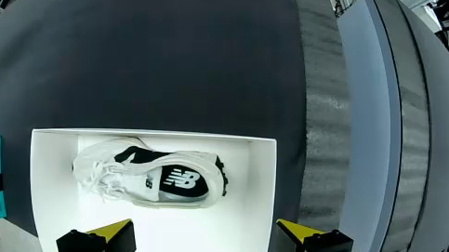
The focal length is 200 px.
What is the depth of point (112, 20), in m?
0.366
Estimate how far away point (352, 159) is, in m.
0.357
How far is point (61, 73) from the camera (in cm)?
37.1
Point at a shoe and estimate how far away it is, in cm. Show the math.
Position in the image: (119, 167)
Edges: (143, 206), (154, 150)
Size in the image = √((154 - 143)² + (206 - 150)²) = 57 px
Actual size ≈ 9.0 cm
Depth = focal length × actual size / size in the image = 200 × 9.0 / 57 = 31.6 cm
